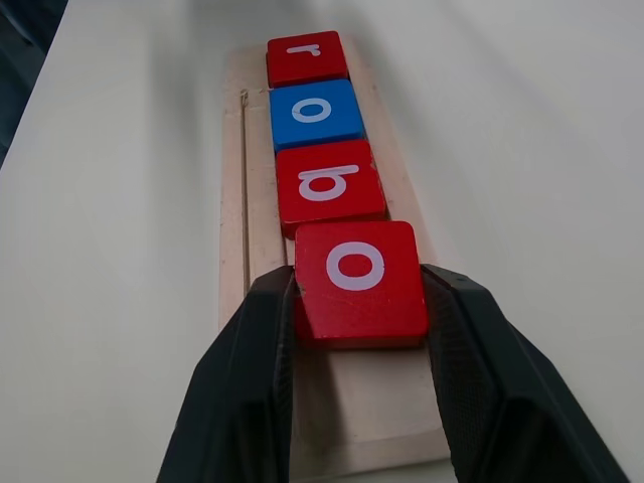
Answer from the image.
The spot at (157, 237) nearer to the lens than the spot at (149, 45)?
yes
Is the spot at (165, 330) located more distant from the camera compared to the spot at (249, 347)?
yes
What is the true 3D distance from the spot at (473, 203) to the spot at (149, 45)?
17.2 centimetres
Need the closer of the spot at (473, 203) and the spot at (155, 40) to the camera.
the spot at (473, 203)
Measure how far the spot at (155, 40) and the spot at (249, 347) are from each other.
19.1 centimetres
